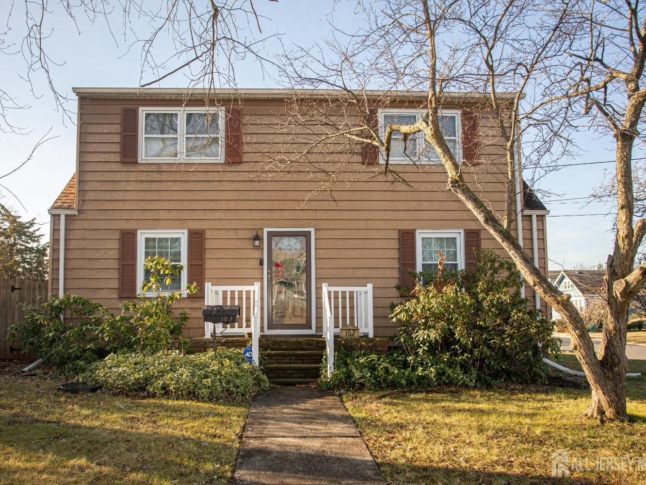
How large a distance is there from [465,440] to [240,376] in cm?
325

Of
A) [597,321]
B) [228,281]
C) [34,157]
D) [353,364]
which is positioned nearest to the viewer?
[34,157]

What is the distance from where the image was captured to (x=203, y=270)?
906cm

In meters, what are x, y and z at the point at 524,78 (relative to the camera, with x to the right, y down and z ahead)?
(2.89, -2.35, 6.95)

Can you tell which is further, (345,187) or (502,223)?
(345,187)

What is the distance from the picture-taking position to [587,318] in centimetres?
1332

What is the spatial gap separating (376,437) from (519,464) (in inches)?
54.2

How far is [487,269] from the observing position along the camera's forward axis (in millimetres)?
8630

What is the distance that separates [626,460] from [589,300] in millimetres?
12278

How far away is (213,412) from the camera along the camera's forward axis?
5.72m

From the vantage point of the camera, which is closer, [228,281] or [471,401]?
[471,401]

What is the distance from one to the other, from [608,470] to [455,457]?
130 cm

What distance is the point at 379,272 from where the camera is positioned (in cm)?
927

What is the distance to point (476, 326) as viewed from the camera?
25.9ft

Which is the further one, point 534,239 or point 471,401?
point 534,239

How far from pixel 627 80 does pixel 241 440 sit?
6.27m

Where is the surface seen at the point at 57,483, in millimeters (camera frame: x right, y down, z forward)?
(-2044, 1858, 3610)

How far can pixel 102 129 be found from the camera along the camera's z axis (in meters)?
9.27

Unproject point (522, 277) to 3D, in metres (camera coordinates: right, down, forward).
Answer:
(3.88, 0.68, 9.41)

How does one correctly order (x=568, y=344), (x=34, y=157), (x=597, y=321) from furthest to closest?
(x=568, y=344), (x=597, y=321), (x=34, y=157)

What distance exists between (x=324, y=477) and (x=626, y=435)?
11.3ft

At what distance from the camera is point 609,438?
5099 millimetres

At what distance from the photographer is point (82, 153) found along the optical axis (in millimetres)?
9174
